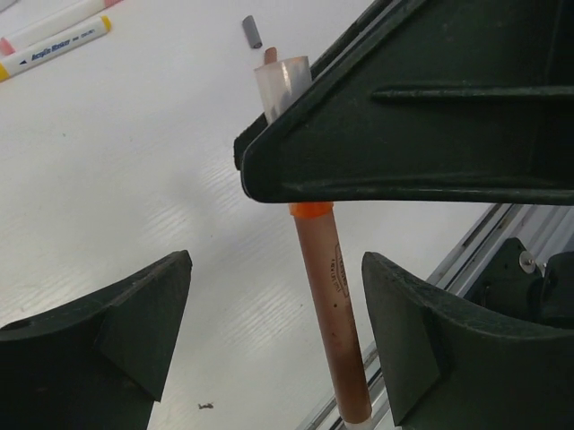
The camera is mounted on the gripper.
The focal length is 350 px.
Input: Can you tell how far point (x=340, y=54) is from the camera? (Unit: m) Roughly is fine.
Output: 0.08 m
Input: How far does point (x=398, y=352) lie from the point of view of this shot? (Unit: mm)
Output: 105 mm
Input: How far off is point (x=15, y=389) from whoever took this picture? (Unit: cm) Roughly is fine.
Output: 6 cm
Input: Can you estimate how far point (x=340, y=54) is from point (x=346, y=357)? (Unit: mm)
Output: 86 mm
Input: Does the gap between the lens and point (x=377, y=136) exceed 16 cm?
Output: No
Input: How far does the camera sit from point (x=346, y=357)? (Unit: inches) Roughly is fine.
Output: 4 in
